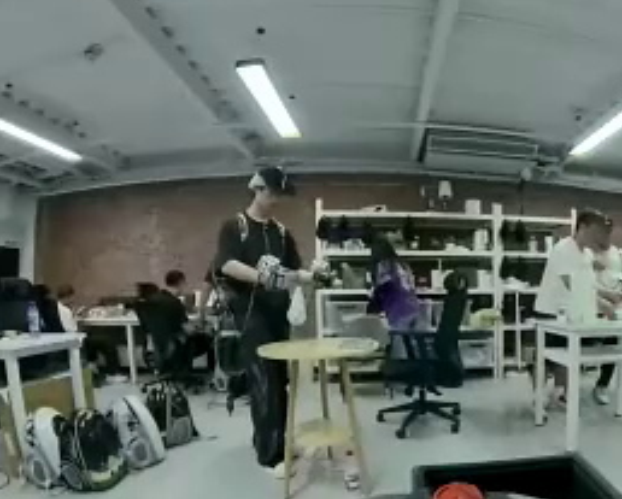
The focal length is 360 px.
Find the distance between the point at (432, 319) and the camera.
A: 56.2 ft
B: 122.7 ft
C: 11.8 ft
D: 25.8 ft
C
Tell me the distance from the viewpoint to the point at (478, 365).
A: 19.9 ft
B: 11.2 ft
B
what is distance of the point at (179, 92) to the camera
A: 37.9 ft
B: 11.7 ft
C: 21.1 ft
B
